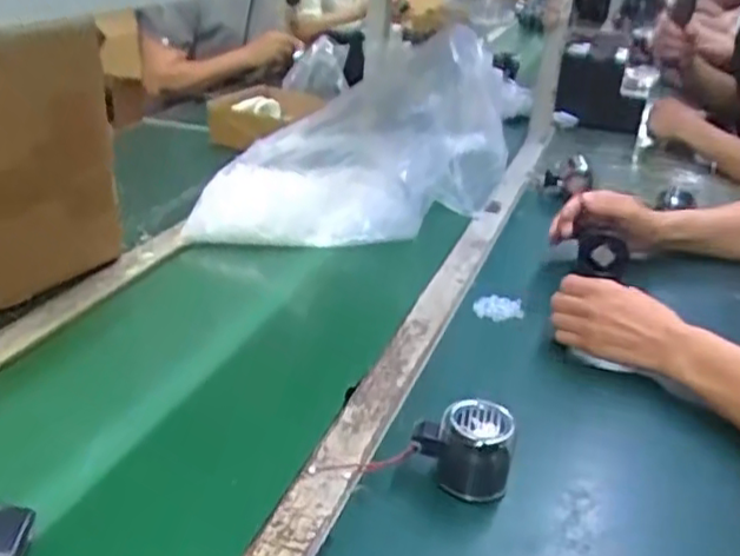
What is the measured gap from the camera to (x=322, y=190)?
0.979 meters

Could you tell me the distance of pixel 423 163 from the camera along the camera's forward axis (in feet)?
3.128

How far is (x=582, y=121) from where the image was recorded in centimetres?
151.6

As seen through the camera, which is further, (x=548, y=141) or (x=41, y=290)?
(x=548, y=141)

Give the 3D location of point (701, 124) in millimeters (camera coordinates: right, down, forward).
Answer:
(616, -285, 1383)

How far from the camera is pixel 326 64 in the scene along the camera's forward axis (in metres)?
1.385

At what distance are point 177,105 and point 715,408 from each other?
1.262 metres

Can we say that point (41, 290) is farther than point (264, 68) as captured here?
No

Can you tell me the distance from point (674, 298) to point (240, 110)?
0.726 m

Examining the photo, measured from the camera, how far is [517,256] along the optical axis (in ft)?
3.650

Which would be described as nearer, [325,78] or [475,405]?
[475,405]

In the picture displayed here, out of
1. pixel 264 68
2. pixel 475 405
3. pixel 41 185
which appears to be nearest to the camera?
pixel 475 405

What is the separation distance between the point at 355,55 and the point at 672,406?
89.6 centimetres

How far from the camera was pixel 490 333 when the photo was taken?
2.609 ft

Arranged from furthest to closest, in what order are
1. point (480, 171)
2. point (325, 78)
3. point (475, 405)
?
point (325, 78), point (480, 171), point (475, 405)

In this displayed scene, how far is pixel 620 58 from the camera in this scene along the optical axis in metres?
1.551

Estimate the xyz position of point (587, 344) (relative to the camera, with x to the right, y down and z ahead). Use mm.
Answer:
(212, 65, 728)

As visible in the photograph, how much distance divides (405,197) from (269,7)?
0.751 m

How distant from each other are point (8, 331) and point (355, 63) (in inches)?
33.24

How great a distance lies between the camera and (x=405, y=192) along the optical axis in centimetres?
99.8

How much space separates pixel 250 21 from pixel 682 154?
0.914 metres

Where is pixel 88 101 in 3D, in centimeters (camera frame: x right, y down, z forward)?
(-28.3, -17.7, 74.9)

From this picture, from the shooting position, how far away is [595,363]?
0.729 metres
